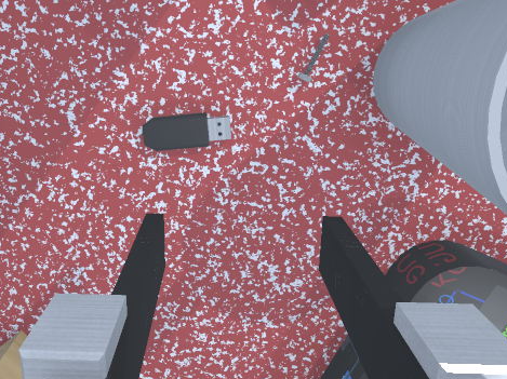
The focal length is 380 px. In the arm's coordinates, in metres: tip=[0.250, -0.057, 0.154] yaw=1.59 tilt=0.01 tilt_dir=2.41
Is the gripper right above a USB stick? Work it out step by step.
USB stick: at (185, 131)
Where the gripper would land: (233, 182)
Gap right in the image ≈ -0.025 m
Gap up in the image ≈ 0.031 m
Image right, in the arm's axes = (cos(yaw), sin(yaw)) = (cos(1.59), sin(1.59)) = (-0.019, 1.000)
Image up, in the arm's axes = (-sin(yaw), cos(yaw)) = (-1.000, -0.019)
Move = gap right · image right + gap up · image up = -0.025 · (-0.019, 1.000) + 0.031 · (-1.000, -0.019) = (-0.031, -0.026) m
Target = tip + move = (0.250, -0.057) + (-0.031, -0.026) = (0.219, -0.083) m
Length of the move = √((-0.031)² + (-0.026)²) = 0.040 m
Lined up (within 0.02 m)? 0.040 ≥ 0.02, so no
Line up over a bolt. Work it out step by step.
Bolt: at (314, 58)
Where the gripper would land: (233, 182)
Gap right in the image ≈ 0.039 m
Gap up in the image ≈ 0.068 m
Image right, in the arm's axes = (cos(yaw), sin(yaw)) = (cos(1.59), sin(1.59)) = (-0.019, 1.000)
Image up, in the arm's axes = (-sin(yaw), cos(yaw)) = (-1.000, -0.019)
Move = gap right · image right + gap up · image up = 0.039 · (-0.019, 1.000) + 0.068 · (-1.000, -0.019) = (-0.069, 0.038) m
Target = tip + move = (0.250, -0.057) + (-0.069, 0.038) = (0.181, -0.019) m
Length of the move = √((-0.069)² + 0.038²) = 0.079 m
Already lined up (within 0.02 m)? 0.079 ≥ 0.02, so no
